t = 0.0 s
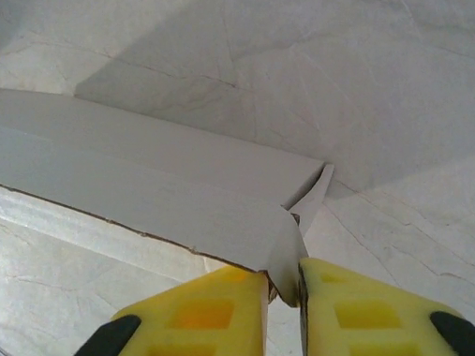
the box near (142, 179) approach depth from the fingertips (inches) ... 0.7
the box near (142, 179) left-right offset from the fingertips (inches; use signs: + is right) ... -1.5
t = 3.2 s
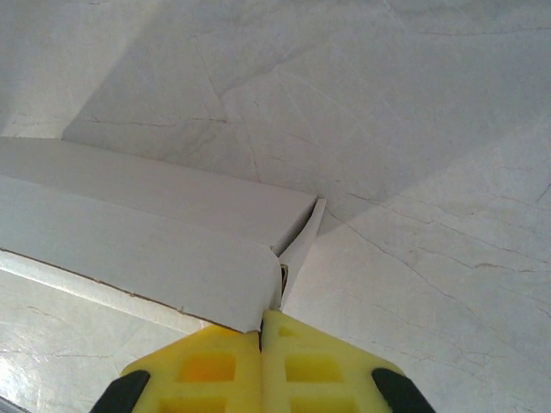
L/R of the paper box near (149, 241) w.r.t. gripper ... left
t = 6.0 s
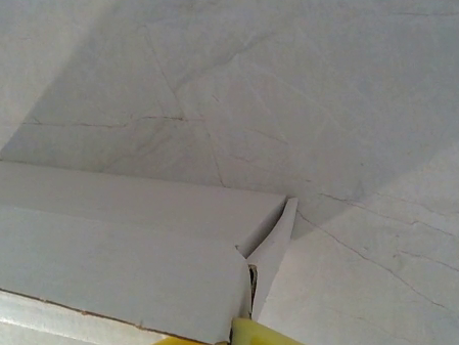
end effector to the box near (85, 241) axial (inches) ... 0.8
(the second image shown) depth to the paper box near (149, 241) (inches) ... 4.1
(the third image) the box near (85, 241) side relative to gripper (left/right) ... left
